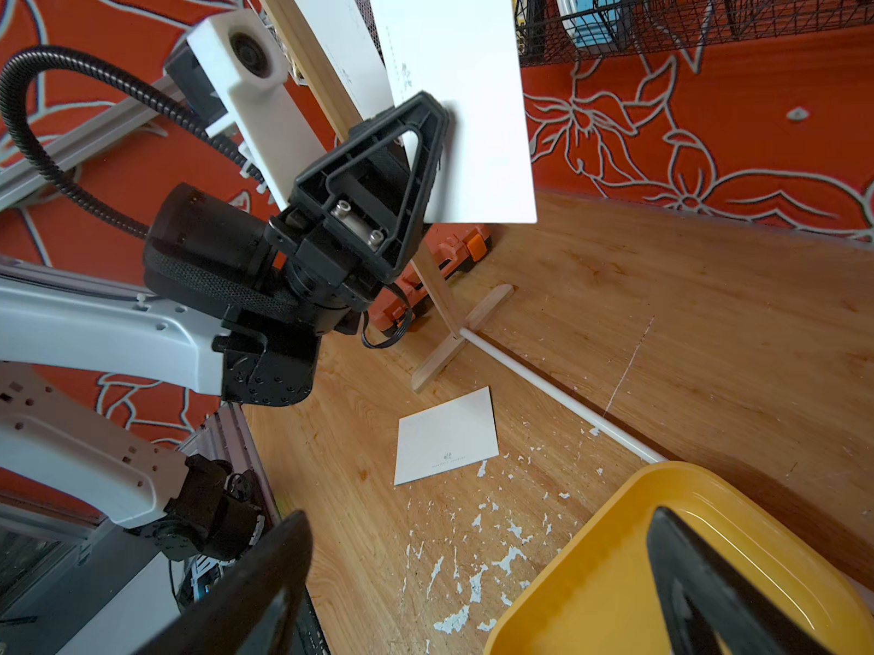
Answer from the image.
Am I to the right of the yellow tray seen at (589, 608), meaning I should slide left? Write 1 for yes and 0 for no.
0
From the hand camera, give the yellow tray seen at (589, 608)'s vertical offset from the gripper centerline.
26.9 centimeters down
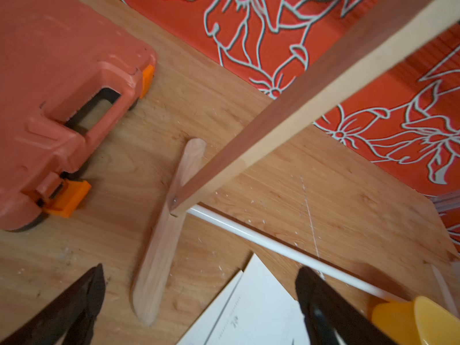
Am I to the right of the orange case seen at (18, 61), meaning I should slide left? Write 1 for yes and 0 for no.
1
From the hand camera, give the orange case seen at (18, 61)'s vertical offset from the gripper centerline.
8.9 centimeters up
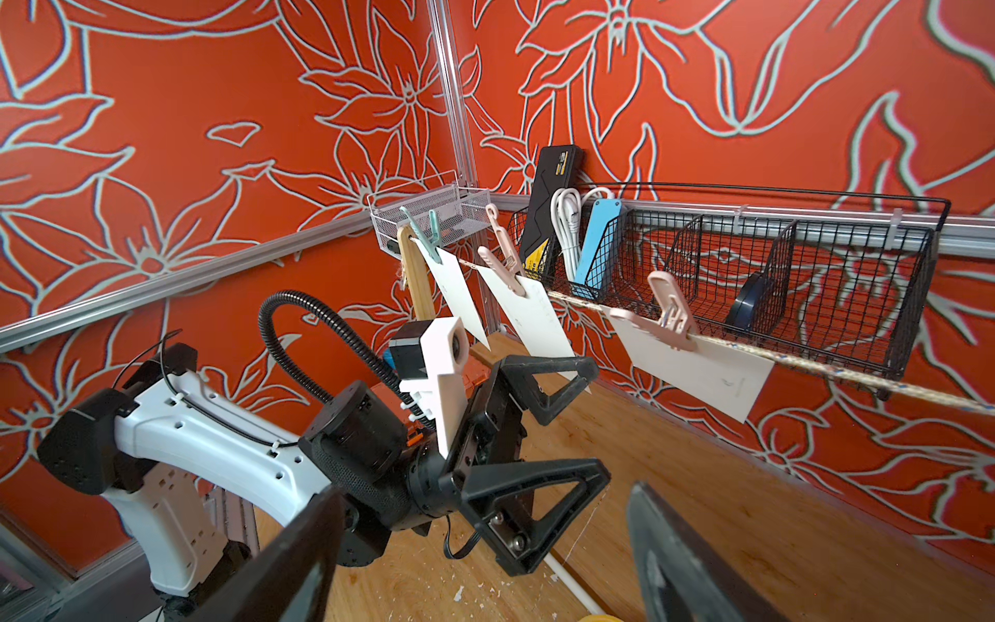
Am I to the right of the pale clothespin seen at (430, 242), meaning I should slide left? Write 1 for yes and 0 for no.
1
